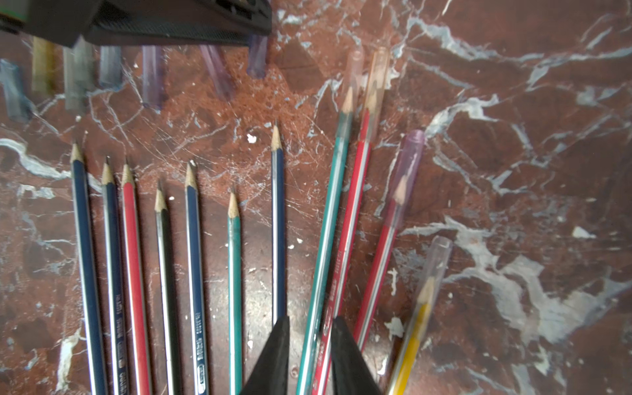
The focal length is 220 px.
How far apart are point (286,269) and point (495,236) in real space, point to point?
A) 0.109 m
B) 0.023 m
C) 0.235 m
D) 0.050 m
A) 0.109 m
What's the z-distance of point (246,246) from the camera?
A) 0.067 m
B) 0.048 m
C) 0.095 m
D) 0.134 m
D) 0.134 m
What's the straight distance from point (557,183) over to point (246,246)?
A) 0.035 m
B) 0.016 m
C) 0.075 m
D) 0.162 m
D) 0.162 m
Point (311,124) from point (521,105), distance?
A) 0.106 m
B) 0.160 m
A) 0.106 m
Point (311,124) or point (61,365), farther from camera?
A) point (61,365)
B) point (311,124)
A) point (61,365)
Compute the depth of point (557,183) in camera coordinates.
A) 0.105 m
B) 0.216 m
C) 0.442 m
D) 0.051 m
A) 0.105 m
